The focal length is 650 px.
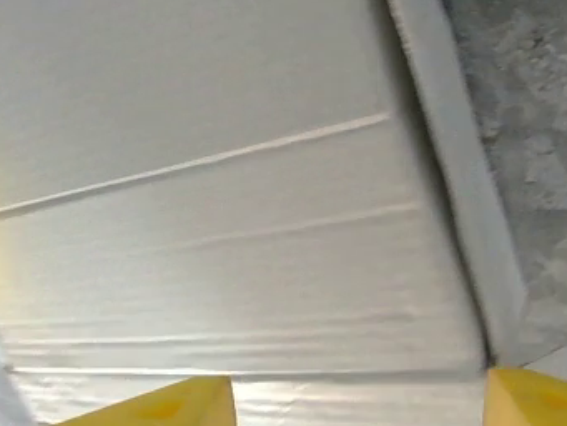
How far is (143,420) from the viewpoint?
81mm

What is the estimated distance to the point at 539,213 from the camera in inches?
6.25

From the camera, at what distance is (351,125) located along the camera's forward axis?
138 millimetres

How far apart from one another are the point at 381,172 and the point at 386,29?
31mm

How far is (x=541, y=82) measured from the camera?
0.475ft

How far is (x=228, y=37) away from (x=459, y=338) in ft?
0.282

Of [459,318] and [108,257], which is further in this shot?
[108,257]

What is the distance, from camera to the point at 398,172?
0.451ft

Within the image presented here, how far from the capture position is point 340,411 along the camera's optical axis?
17.7cm

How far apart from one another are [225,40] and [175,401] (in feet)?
0.285

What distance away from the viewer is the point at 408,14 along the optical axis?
13.1cm

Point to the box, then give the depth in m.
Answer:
(185, 190), 0.173 m

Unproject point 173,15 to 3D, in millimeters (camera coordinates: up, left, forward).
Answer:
(46, 26, 152)

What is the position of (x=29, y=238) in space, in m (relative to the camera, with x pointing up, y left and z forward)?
(-0.008, 0.081, 0.220)

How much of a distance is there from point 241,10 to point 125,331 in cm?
11.6

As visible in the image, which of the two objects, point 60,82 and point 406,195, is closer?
point 406,195

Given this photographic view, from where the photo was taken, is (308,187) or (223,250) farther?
(223,250)

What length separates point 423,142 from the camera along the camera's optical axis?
0.137 m
